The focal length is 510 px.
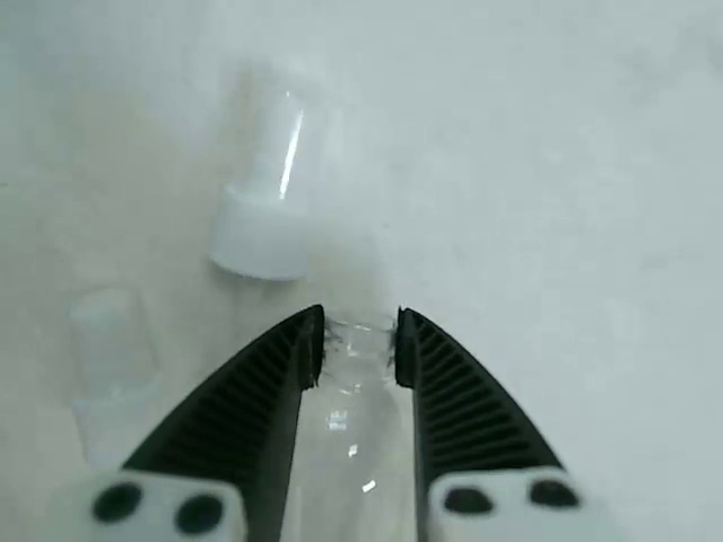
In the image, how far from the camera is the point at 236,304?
0.15 m

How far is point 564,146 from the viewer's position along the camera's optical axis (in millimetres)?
142

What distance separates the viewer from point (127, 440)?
0.16 m

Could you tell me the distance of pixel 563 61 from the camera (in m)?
0.14

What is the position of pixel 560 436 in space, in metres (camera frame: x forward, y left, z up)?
(0.162, -0.060, -0.052)

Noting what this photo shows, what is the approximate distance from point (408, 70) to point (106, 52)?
0.08 meters

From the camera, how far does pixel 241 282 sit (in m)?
0.15

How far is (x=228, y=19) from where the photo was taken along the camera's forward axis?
0.437ft

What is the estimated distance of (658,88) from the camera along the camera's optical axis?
13.9 cm

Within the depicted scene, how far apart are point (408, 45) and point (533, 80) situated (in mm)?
36

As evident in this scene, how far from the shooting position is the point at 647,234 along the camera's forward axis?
14.7cm

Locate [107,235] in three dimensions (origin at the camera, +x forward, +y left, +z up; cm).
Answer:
(14.6, 7.5, 1.0)

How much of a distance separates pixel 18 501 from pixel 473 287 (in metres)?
0.17

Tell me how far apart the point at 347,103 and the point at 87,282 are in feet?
0.30

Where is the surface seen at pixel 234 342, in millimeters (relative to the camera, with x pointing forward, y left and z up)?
(153, 41, -21)

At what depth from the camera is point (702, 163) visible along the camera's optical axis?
0.14 metres

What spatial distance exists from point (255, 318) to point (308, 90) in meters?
0.07

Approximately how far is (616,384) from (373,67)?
119mm
